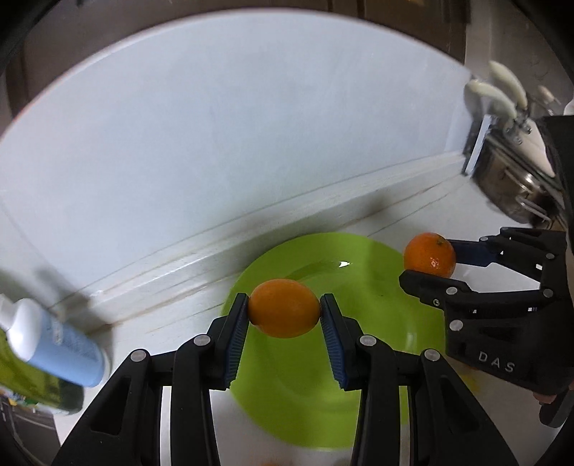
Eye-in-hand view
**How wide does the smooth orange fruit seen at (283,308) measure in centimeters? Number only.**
3.6

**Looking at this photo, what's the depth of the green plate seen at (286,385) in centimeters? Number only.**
15.8

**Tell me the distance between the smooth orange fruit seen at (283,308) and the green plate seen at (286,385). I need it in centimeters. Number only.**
10.7

